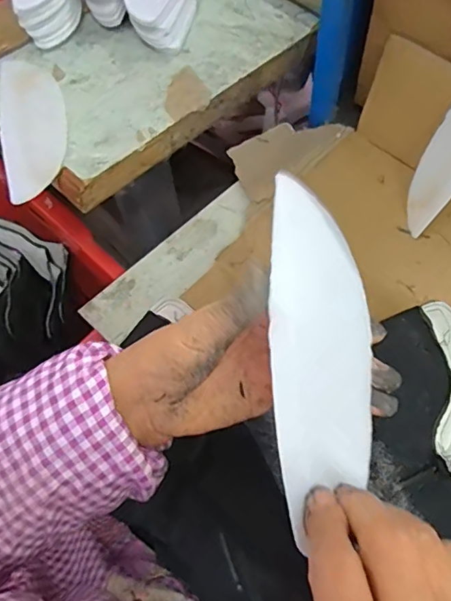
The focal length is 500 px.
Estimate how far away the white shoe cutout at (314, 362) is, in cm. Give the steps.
Edge pixels: (291, 174), (307, 554)
Real size ≈ 21.4 cm
Size in the image = √((307 − 291)² + (554 − 174)²) = 380 px
Depth = focal length × real size ÷ size in the image = 500 × 21.4 ÷ 380 = 28.2 cm
